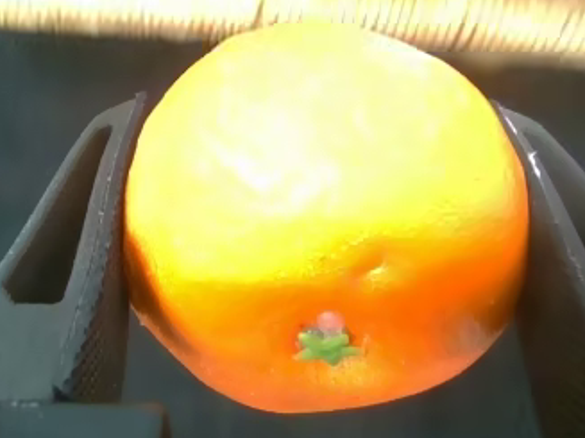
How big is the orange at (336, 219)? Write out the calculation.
True size ≈ 6.9 cm
Opposite edges: (126, 219), (526, 219)
Apparent size = 526 − 126 = 400 px
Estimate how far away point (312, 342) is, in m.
0.093
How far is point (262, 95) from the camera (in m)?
0.095
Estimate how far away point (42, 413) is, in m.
0.069
